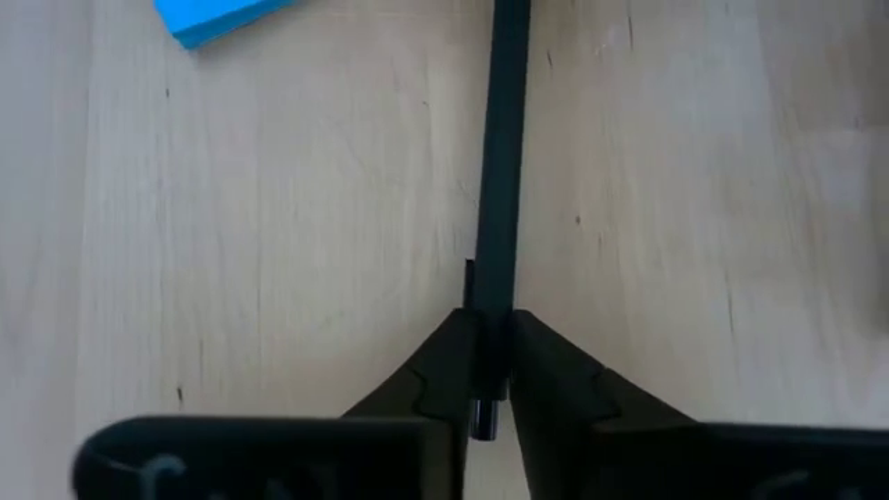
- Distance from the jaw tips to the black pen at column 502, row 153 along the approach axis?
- 1.0 centimetres
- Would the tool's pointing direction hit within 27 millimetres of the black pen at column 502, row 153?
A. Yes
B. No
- B
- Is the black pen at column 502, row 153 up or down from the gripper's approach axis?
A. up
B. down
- A
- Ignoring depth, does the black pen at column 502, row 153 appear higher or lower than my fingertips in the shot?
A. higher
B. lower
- A
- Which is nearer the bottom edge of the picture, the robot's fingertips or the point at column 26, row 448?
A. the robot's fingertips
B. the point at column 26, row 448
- B
